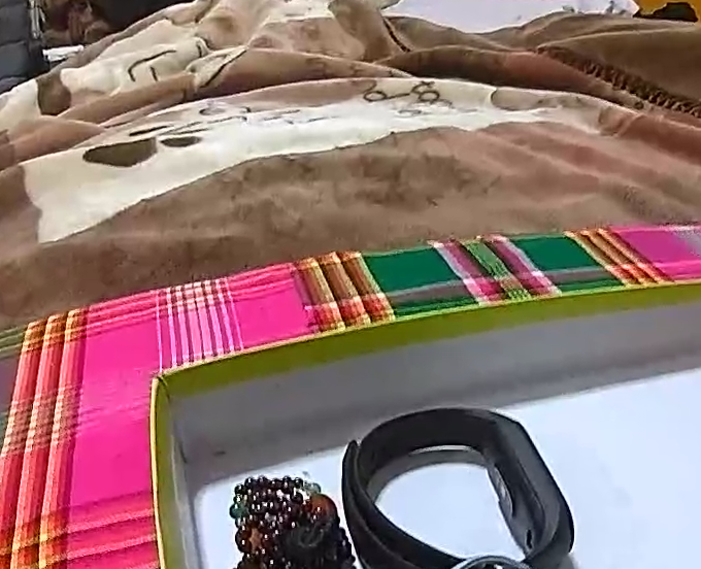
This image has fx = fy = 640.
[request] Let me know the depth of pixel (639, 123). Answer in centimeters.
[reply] 74.9
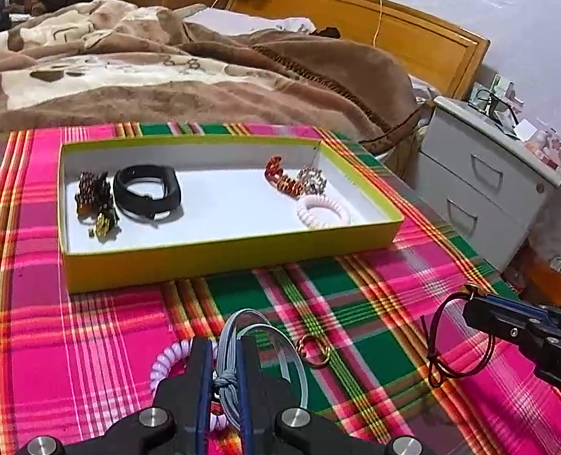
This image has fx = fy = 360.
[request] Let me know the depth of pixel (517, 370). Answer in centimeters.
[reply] 25.2
